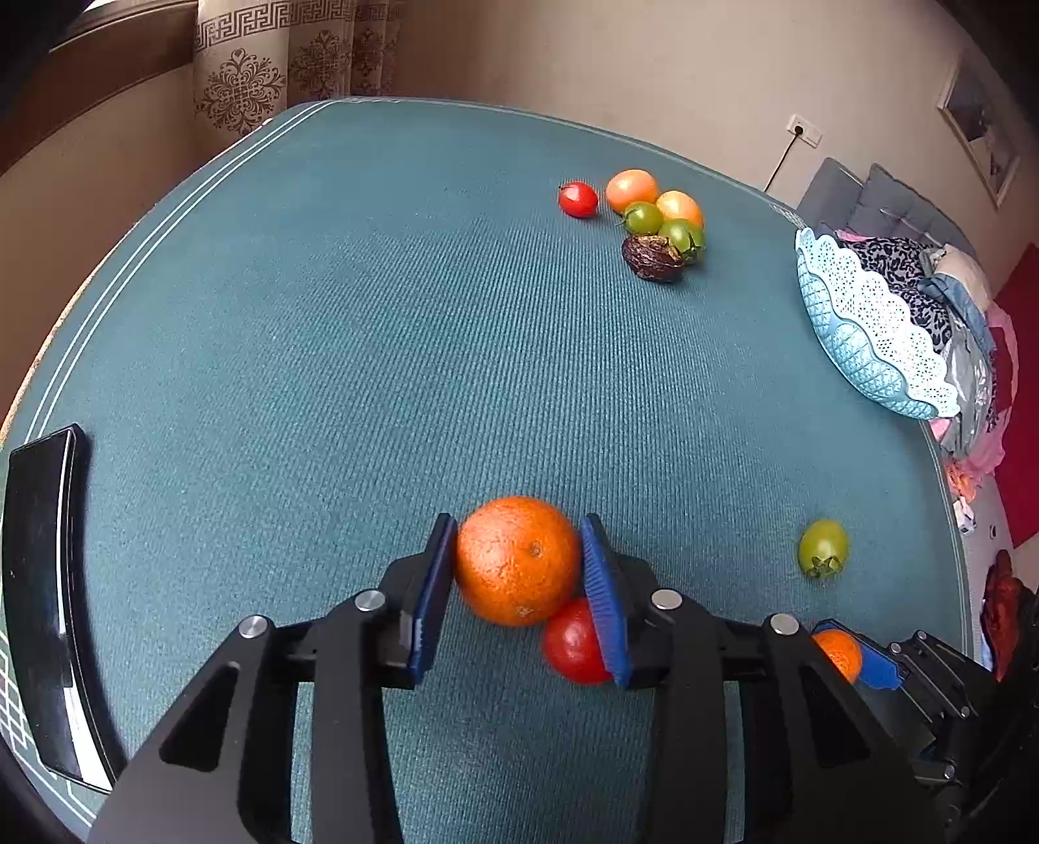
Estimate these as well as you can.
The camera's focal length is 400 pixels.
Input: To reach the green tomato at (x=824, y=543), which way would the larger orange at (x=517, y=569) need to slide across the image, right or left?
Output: Right
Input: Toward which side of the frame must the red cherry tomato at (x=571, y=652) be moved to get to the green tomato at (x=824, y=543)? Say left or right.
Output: Right
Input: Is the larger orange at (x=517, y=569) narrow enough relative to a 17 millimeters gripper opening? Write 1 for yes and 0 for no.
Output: 0
